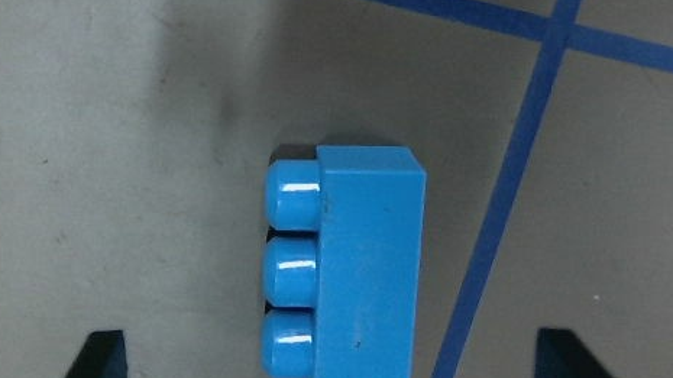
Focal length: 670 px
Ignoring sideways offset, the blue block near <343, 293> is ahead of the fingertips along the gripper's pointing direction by 8.6 cm.
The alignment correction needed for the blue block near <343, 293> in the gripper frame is 0.9 cm right and 2.4 cm down.
